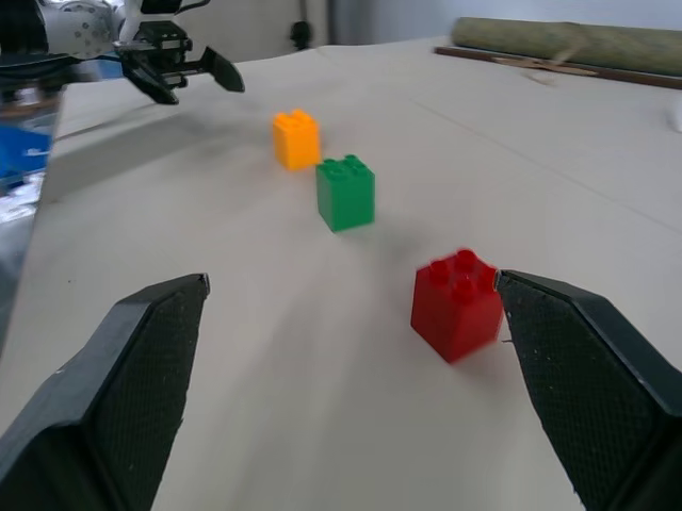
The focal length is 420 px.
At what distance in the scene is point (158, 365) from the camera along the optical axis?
73mm

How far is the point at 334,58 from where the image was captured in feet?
2.36

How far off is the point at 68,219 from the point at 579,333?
1.131 ft

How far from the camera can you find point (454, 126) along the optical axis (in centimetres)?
43.5

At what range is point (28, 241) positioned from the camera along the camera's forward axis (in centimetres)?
29.1

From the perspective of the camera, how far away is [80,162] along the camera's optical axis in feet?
1.30

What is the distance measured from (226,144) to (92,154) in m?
0.13

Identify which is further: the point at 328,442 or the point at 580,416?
the point at 328,442

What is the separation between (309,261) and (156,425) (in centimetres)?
19.3

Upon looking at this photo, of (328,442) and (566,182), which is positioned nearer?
(328,442)

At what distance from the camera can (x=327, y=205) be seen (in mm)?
280

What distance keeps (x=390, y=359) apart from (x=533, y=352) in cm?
11.8

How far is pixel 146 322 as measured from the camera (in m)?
0.07

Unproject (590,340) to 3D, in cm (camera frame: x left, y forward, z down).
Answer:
(-4.1, 6.8, 1.4)

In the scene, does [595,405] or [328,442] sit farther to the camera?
[328,442]

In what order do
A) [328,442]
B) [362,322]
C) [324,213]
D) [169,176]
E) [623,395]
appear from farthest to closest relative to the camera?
[169,176] → [324,213] → [362,322] → [328,442] → [623,395]

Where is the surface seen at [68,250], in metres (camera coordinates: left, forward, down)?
(0.179, 0.281, -0.002)

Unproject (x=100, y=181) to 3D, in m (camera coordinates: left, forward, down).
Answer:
(0.203, 0.363, -0.062)

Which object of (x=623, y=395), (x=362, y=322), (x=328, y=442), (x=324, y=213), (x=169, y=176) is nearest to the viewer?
(x=623, y=395)

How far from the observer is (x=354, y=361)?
199 millimetres

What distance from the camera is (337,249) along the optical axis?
27.0 centimetres

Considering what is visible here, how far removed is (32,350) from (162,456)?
18.6cm

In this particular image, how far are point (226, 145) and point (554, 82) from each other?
1.446ft
